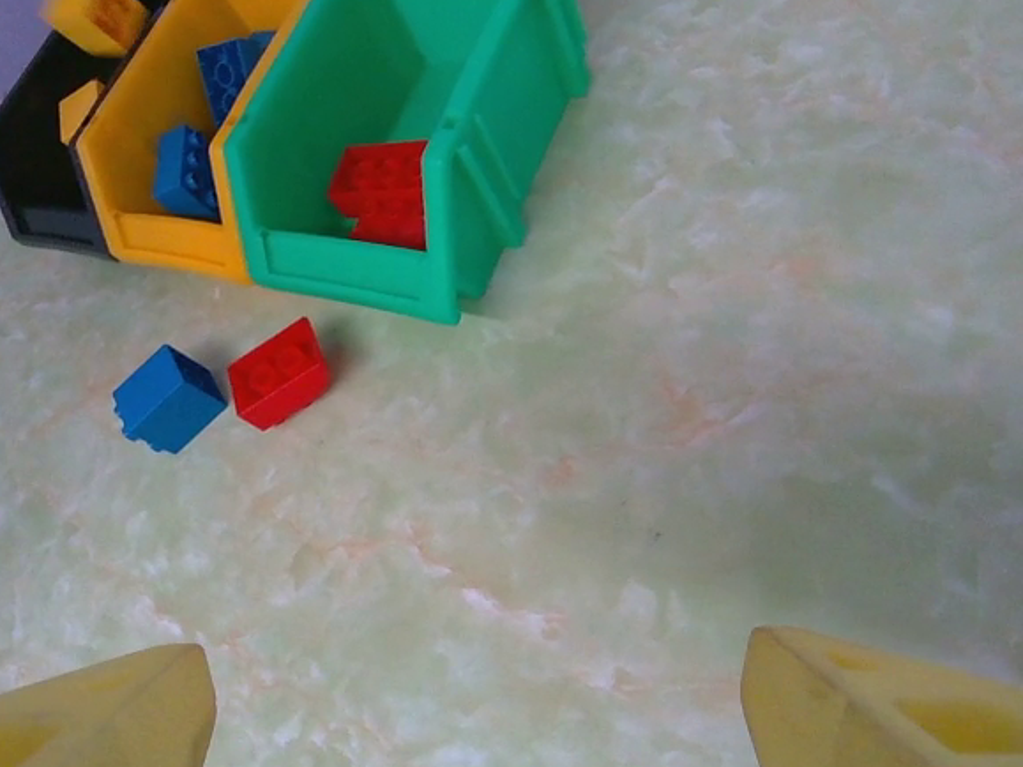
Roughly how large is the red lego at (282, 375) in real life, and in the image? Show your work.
Actual size ≈ 4.8 cm
Opposite edges: (235, 407), (320, 351)
Apparent size = √((320 - 235)² + (407 - 351)²) = 102 px
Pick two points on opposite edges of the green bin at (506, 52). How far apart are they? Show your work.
Actual size ≈ 13.7 cm
Opposite edges: (253, 96), (544, 156)
Apparent size = √((544 - 253)² + (156 - 96)²) = 297 px
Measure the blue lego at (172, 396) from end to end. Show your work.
Actual size ≈ 5.0 cm
Opposite edges: (129, 437), (204, 367)
Apparent size = √((204 - 129)² + (437 - 367)²) = 103 px
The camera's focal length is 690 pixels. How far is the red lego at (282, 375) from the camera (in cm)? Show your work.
Depth = focal length × actual size / apparent size = 690 × 4.8 / 102 = 32.5 cm
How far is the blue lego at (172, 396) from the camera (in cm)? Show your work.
Depth = focal length × actual size / apparent size = 690 × 5.0 / 103 = 33.5 cm
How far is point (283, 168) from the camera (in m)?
0.327
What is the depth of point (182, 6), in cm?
39.4
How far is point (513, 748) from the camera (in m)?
0.232
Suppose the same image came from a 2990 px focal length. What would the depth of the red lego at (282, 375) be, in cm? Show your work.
Depth = focal length × actual size / apparent size = 2990 × 4.8 / 102 = 140.7 cm
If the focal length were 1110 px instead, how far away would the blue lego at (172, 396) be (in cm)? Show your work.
Depth = focal length × actual size / apparent size = 1110 × 5.0 / 103 = 53.9 cm
